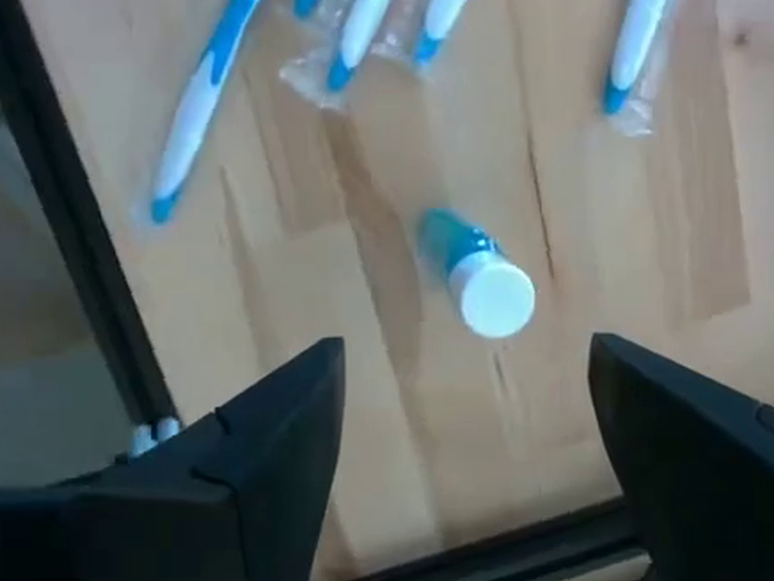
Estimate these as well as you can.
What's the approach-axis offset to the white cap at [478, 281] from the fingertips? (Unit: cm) The axial distance from the jaws to the white cap at [478, 281] is 6.6 centimetres.
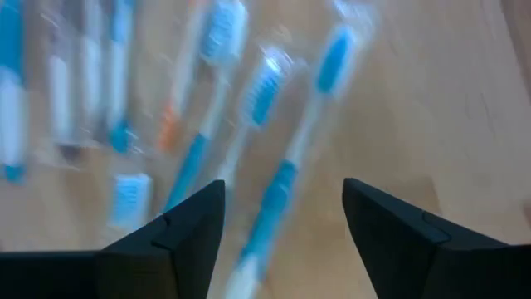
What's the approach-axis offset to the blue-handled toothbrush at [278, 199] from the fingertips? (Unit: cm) The axial distance from the jaws to the blue-handled toothbrush at [278, 199] is 2.4 centimetres.
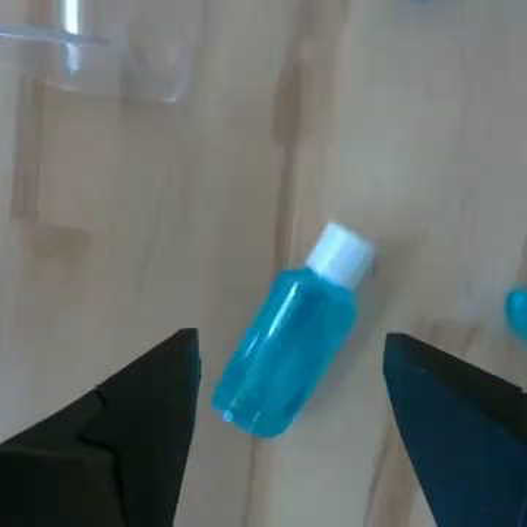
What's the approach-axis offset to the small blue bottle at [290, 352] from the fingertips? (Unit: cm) The axial distance from the jaws to the small blue bottle at [290, 352] is 5.6 centimetres.
